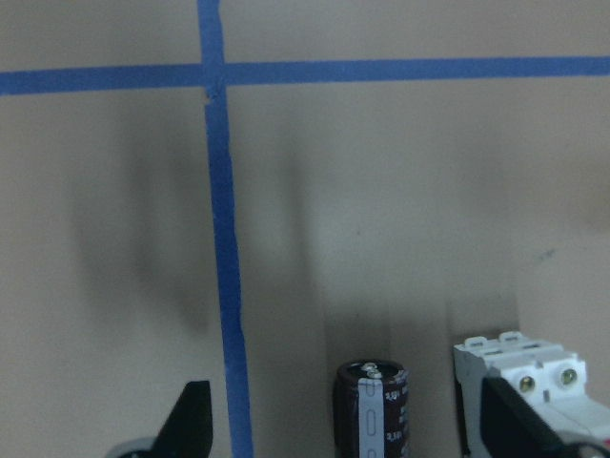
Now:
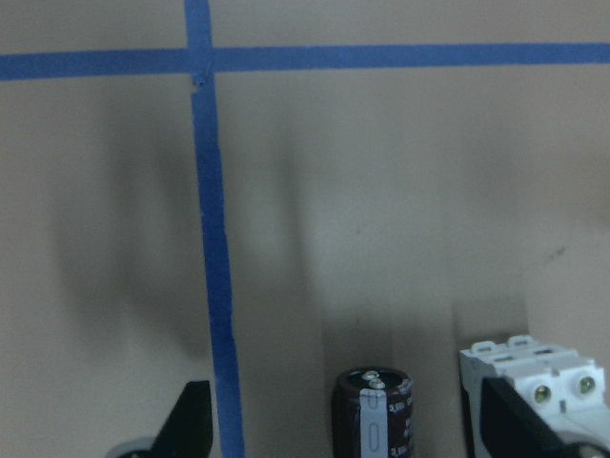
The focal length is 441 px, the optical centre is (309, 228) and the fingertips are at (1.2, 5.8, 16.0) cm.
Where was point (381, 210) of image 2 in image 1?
[380, 213]
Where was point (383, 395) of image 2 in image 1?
[379, 384]
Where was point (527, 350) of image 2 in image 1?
[516, 345]
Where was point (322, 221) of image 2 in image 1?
[325, 224]
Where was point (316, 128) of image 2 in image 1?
[320, 137]
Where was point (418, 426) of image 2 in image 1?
[414, 415]
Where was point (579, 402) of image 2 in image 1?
[561, 392]
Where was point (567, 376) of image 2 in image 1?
[551, 368]
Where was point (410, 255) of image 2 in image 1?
[407, 255]
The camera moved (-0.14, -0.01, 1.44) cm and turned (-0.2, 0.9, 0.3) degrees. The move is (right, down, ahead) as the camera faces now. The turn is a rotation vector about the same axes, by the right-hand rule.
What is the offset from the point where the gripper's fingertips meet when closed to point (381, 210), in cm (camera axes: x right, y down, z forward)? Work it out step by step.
In image 1: (380, 213)
Lens distortion: small
With the camera's turn undone = (380, 213) rotated by (0.2, -0.9, -0.3) degrees = (373, 211)
Parallax in x = 373 - 381 = -8 px, too small to triangulate
Estimated depth: about 19.3 cm
Right of the camera = (x - centre x) * depth / focal length = (381 - 309) * 19.3 / 441 = 3.2 cm
Down from the camera = (y - centre y) * depth / focal length = (210 - 228) * 19.3 / 441 = -0.8 cm
From the fingertips = (right, down, depth) - fingertips = (3.2, -0.8, 19.3) - (1.2, 5.8, 16.0) = (2.0, -6.6, 3.3) cm
Between the fingers? no
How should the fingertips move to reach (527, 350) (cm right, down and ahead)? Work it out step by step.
In image 1: (516, 345)
Lens distortion: small
With the camera's turn undone = (516, 345) rotated by (0.2, -0.9, -0.3) degrees = (508, 341)
Parallax in x = 508 - 527 = -19 px
Pixels from centre = 508 - 309 = 199 px
Depth = (focal length * move right - pixels from centre * move ahead) / parallax = (441 * (-0.14) - 199 * 1.44) / (-19) = (-61.74 - 286.56) / (-19) = -348.3 / (-19) = 18.3 cm
Right of the camera = (x - centre x) * depth / focal length = (527 - 309) * 18.3 / 441 = 9.0 cm
Down from the camera = (y - centre y) * depth / focal length = (350 - 228) * 18.3 / 441 = 5.1 cm
From the fingertips = (right, down, depth) - fingertips = (9.0, 5.1, 18.3) - (1.2, 5.8, 16.0) = (7.8, -0.7, 2.3) cm
Between the fingers? no
